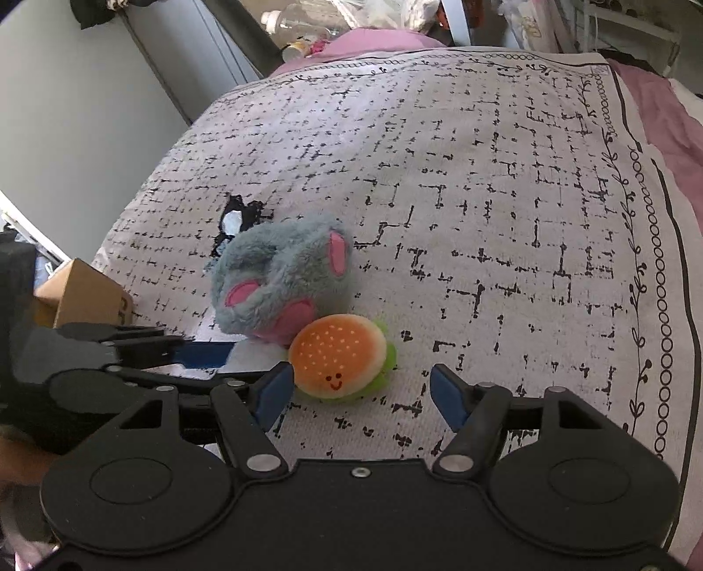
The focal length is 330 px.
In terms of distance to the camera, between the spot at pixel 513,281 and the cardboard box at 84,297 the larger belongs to the cardboard box at 84,297.
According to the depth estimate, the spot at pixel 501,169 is 25.6 centimeters from the camera.
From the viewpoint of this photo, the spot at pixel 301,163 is 35.6 centimeters away.
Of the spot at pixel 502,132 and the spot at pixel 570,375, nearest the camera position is the spot at pixel 570,375.
